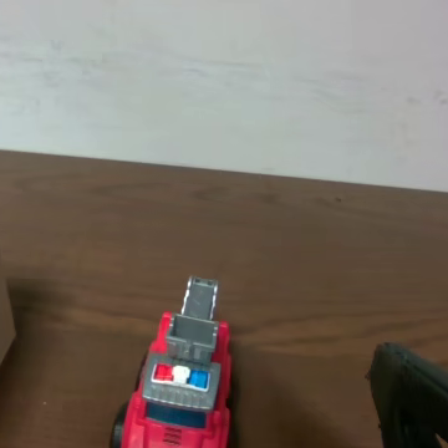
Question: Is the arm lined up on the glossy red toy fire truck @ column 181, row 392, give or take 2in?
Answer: No.

